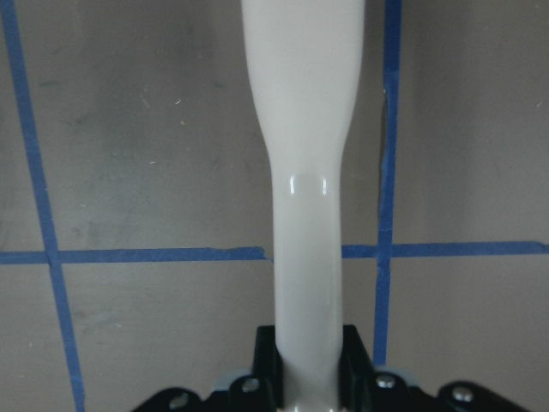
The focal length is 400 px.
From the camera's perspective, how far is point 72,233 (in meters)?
0.28

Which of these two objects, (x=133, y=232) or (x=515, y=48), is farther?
(x=133, y=232)

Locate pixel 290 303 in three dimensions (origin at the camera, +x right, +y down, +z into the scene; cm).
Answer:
(0.5, 3.3, 13.5)

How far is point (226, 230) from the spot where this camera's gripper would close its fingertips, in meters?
0.13

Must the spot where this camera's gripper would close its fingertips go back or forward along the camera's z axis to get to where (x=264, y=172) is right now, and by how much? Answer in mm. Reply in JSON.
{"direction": "forward", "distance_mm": 105}

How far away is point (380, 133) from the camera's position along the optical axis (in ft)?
0.83

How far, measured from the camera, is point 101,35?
0.25 metres

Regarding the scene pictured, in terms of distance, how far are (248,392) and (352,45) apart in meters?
0.12

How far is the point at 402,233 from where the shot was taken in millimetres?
273

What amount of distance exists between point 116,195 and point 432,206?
8.48 inches

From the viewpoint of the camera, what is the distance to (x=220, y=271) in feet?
0.94

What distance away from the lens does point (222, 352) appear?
0.31 m

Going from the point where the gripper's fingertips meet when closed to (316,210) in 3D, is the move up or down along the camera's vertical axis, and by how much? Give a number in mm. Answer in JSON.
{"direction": "up", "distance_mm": 57}

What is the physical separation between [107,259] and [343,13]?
0.773ft

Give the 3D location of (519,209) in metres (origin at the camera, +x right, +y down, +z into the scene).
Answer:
(0.163, 0.002, 0.265)

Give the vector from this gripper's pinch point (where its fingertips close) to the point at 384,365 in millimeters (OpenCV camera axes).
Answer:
(71, 62, 142)

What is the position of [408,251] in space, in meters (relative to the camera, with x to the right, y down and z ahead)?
(0.092, 0.030, 0.276)

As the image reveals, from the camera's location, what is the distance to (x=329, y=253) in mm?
136

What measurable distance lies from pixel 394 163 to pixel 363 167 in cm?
2.0

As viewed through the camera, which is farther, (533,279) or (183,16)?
(533,279)

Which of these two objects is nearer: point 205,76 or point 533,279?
point 205,76

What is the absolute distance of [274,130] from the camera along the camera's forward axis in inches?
5.43

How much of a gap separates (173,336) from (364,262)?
0.508 ft

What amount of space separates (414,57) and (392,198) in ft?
0.29

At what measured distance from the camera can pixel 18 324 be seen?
1.006 feet
